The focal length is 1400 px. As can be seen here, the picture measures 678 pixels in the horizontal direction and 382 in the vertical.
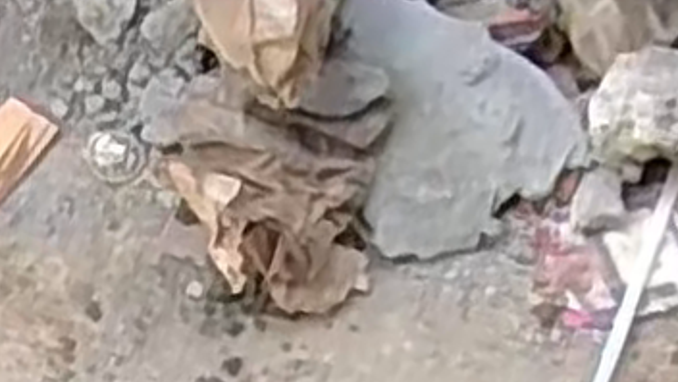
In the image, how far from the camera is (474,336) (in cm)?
75.7

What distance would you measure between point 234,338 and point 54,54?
19.2 cm

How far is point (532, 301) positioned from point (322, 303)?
0.115m

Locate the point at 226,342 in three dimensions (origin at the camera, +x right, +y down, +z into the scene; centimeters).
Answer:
(-5.9, 7.9, 73.4)

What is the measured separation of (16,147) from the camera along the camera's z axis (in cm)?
76.5

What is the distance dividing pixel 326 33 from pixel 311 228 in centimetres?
9.9

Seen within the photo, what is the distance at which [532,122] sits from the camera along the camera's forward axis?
0.774 metres

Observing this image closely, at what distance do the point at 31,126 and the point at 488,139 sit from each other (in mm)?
251

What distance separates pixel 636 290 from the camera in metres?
0.774

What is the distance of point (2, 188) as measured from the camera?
75.4 centimetres

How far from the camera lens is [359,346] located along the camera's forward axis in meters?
0.745

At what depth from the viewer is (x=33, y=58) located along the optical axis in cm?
78.0

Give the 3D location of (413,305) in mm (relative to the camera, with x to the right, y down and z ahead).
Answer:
(39, 61, 758)

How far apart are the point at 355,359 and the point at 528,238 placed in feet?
0.390

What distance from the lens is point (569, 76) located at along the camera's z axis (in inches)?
32.17

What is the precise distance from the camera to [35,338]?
0.723 m

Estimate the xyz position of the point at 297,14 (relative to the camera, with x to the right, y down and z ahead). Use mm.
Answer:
(-20, -86, 689)

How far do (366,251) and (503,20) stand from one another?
15.1 cm

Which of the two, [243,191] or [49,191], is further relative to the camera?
[49,191]
